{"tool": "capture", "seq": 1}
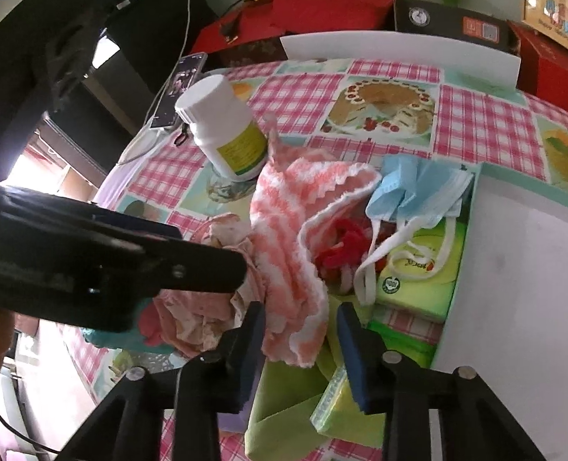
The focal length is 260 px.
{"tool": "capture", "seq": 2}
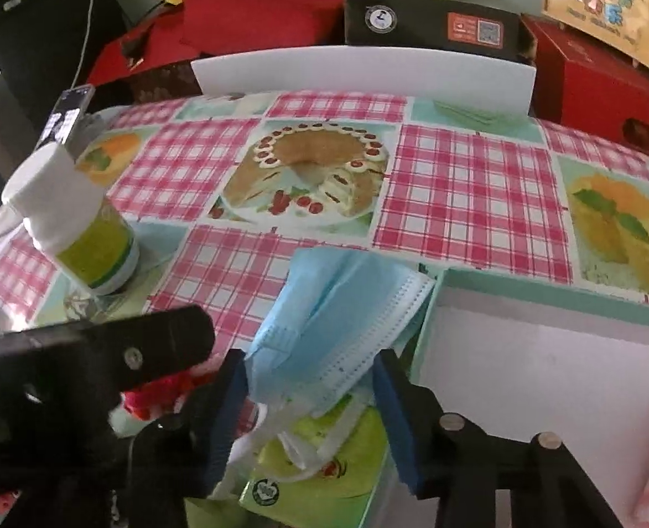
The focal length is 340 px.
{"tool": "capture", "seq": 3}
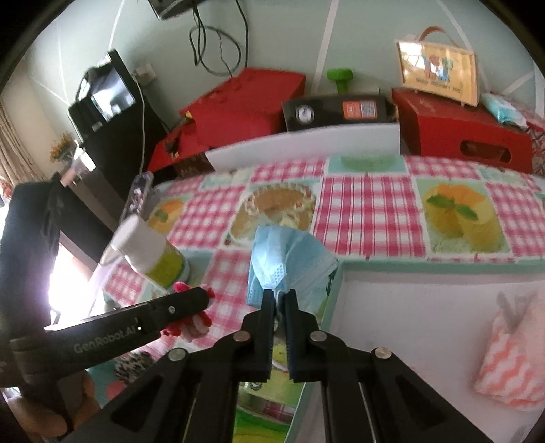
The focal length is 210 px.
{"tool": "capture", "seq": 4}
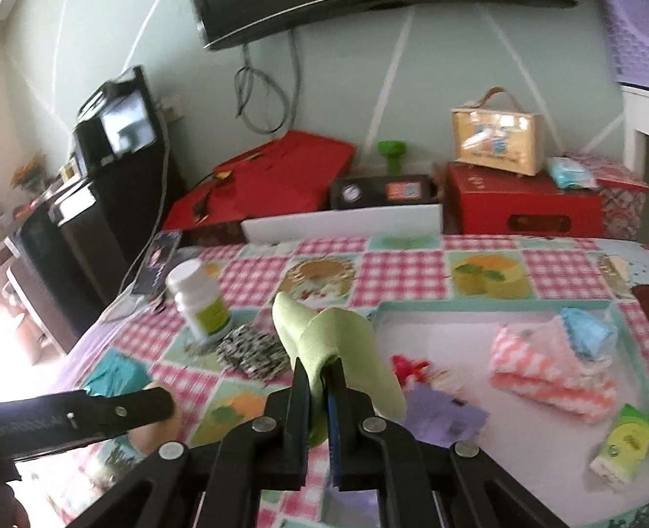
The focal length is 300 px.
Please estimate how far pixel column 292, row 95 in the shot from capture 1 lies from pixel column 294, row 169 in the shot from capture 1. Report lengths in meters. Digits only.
0.171
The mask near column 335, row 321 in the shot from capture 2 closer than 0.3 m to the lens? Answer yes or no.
yes
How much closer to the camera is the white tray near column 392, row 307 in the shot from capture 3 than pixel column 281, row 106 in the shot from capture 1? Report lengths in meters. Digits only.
0.150
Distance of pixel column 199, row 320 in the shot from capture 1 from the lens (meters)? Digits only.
0.136
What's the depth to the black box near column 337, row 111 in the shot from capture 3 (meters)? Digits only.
0.291
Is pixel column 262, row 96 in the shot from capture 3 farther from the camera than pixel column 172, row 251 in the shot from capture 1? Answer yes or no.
yes
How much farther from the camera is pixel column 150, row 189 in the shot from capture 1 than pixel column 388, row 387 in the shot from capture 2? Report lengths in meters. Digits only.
0.214
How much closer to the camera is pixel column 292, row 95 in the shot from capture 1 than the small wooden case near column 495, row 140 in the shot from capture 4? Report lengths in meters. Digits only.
0.229
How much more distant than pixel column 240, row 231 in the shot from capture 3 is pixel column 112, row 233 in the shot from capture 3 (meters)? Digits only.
0.349
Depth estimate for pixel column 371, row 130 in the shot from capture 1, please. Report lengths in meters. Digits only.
0.230
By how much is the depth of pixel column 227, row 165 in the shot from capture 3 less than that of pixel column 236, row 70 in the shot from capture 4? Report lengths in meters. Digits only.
0.284
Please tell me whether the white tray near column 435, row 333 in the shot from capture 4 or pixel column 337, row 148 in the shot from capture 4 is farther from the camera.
pixel column 337, row 148 in the shot from capture 4
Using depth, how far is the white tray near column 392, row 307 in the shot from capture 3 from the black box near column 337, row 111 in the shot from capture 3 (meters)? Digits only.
0.307
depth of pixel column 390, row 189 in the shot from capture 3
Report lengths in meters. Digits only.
0.226
